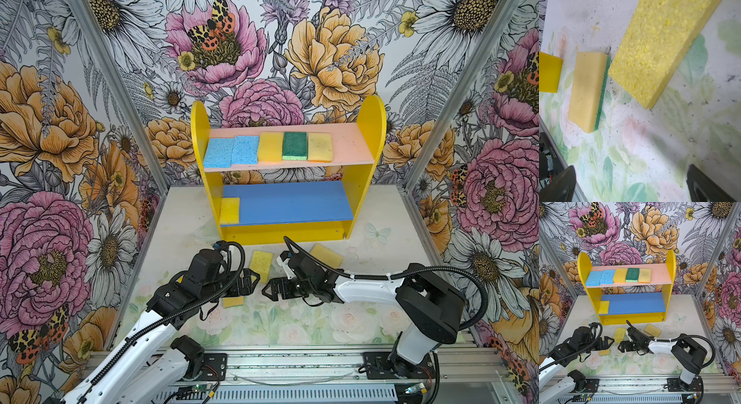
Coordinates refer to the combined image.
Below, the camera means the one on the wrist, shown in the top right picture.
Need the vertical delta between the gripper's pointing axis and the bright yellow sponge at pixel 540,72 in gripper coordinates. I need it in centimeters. up by 3.7
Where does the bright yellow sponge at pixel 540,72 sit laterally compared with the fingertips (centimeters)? left by 20.3
